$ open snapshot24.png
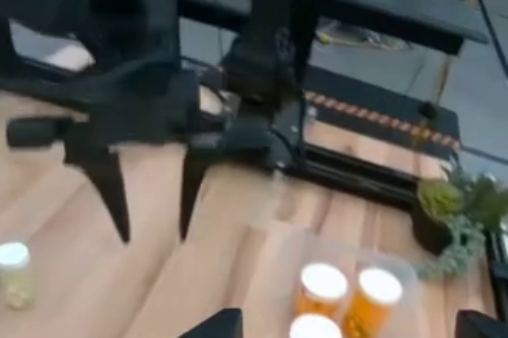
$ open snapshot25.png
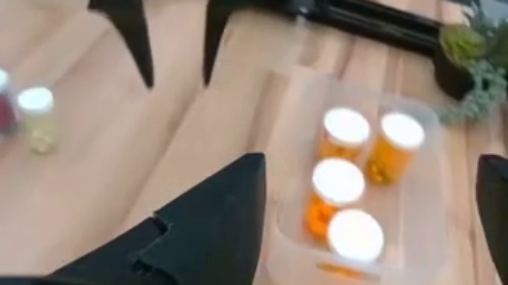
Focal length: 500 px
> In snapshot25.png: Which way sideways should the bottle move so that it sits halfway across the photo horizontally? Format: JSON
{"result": "right"}
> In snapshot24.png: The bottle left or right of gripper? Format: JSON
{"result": "left"}
